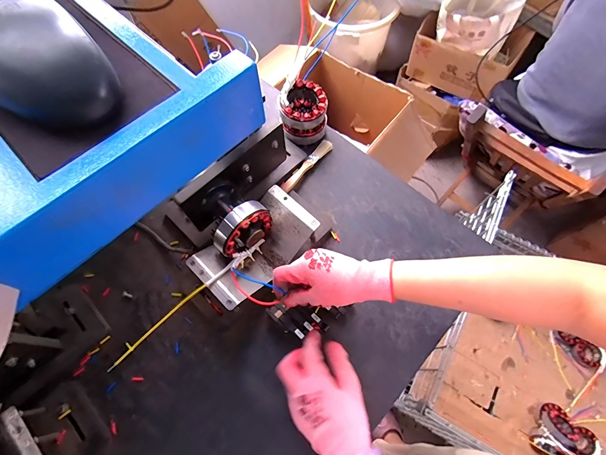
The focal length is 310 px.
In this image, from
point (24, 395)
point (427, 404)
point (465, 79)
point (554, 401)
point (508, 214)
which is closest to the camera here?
point (24, 395)

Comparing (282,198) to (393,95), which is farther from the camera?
(393,95)

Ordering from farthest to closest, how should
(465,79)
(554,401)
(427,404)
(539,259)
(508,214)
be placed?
(508,214) → (465,79) → (554,401) → (427,404) → (539,259)

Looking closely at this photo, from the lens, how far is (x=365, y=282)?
35.6 centimetres

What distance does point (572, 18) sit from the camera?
0.744m

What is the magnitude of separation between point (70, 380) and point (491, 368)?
3.732ft

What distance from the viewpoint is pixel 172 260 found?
508mm

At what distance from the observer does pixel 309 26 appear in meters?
1.304

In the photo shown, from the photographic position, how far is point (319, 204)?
551mm

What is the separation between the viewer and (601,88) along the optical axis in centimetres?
72.7

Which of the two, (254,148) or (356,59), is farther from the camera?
(356,59)

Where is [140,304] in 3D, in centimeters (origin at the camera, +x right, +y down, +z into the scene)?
(-25.0, 11.8, 48.1)

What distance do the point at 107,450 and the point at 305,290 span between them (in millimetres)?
326

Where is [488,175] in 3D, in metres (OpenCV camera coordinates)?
(0.778, -0.217, 1.309)

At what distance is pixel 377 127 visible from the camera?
1.216 metres

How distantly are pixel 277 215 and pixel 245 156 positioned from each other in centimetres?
10.0

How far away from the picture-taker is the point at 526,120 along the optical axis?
0.907 meters

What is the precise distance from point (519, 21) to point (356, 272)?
130.2 centimetres

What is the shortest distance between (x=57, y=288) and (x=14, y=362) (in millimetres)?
144

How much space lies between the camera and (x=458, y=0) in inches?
43.92

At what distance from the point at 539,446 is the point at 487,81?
1178 mm

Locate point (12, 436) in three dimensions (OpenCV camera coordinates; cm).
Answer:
(-32.9, 23.7, 35.4)

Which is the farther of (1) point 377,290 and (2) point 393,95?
(2) point 393,95
